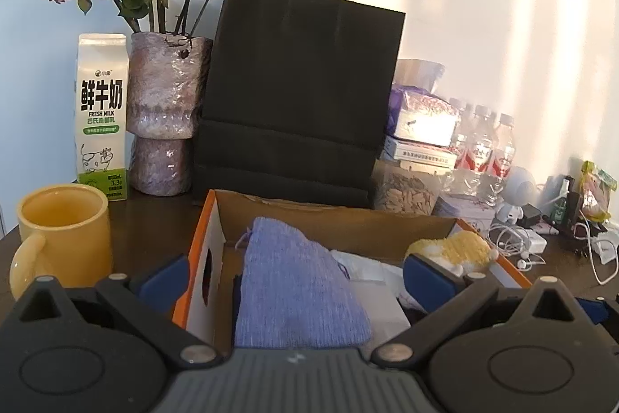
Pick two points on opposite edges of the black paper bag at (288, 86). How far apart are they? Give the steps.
Physical size: about 24.9 cm
Endpoints: (209, 73), (387, 104)
Size in pixels = sqrt((387 - 209)^2 + (104 - 73)^2) = 181 px
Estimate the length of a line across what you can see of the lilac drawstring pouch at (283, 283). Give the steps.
Physical size: about 8.7 cm
Endpoints: (241, 281), (350, 287)
Size in pixels = sqrt((350 - 241)^2 + (287 - 281)^2) = 109 px
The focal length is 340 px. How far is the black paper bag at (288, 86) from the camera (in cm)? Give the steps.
Depth = focal length * physical size / size in pixels = 340 * 24.9 / 181 = 46.8 cm
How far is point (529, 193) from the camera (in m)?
0.571
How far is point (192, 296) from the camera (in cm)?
21.2
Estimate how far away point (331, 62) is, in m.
0.437
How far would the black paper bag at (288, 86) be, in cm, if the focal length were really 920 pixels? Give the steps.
Depth = focal length * physical size / size in pixels = 920 * 24.9 / 181 = 126.6 cm
